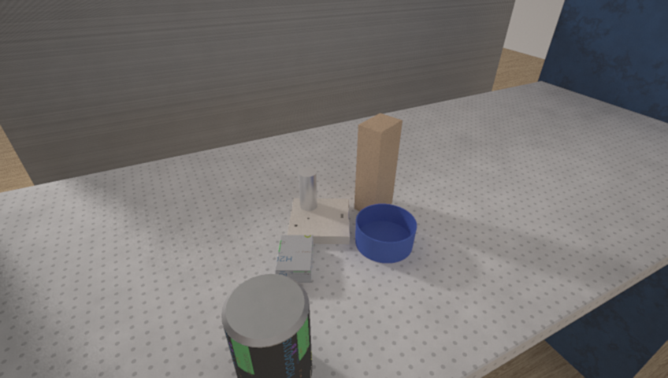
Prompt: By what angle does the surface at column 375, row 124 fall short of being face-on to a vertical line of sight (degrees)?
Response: 0

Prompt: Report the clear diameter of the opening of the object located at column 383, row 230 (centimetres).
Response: 8

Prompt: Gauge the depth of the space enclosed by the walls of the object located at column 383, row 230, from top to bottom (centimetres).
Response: 3

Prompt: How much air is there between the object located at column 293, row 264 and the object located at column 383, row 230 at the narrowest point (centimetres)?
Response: 6

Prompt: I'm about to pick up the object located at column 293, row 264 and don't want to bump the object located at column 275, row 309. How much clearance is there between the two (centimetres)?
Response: 8

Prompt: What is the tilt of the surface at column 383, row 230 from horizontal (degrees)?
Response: 0

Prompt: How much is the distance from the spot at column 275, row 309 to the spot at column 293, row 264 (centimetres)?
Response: 16

